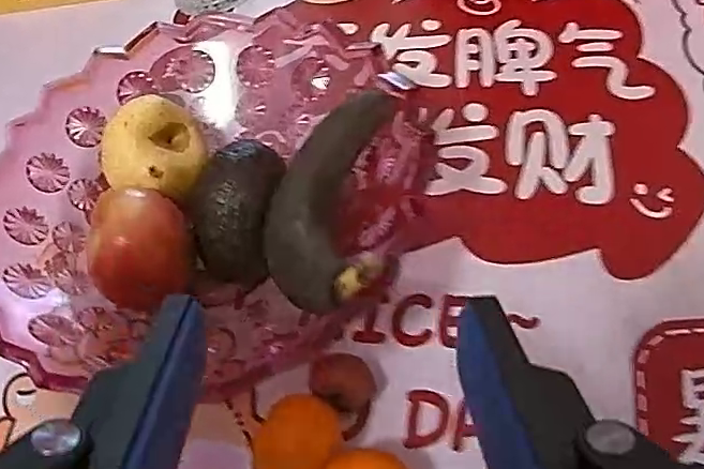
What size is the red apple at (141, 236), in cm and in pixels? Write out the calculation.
Real span ≈ 6.5 cm
Edge pixels: (135, 310), (146, 190)
Apparent span = √((146 − 135)² + (310 − 190)²) = 121 px
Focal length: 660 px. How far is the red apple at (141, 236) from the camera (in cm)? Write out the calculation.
Depth = focal length × real span ÷ apparent span = 660 × 6.5 ÷ 121 = 35.5 cm
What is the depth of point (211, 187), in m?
0.357
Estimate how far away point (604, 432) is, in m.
0.076
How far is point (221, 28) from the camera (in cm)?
44.0
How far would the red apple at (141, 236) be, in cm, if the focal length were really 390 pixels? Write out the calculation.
Depth = focal length × real span ÷ apparent span = 390 × 6.5 ÷ 121 = 21.0 cm
